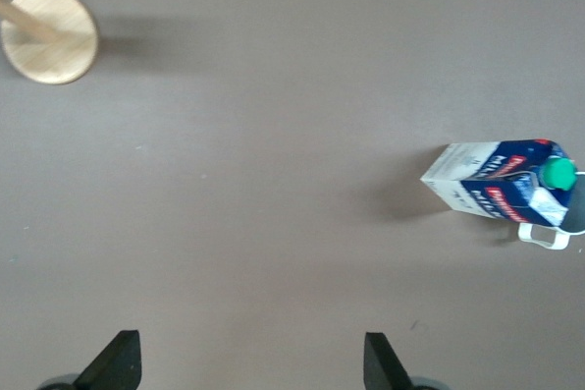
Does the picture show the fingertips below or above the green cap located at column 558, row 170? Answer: below
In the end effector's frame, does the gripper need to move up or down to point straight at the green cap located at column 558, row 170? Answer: up
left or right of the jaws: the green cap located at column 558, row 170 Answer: right
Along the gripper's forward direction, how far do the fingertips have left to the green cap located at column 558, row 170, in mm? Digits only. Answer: 230
